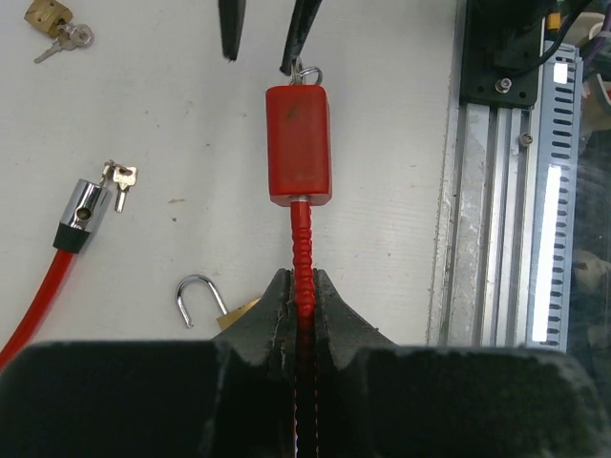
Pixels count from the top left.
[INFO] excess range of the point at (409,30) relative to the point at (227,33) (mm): 207
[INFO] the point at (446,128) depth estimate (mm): 347
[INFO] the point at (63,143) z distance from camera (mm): 330
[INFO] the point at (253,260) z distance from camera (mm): 327
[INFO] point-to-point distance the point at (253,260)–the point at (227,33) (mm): 208
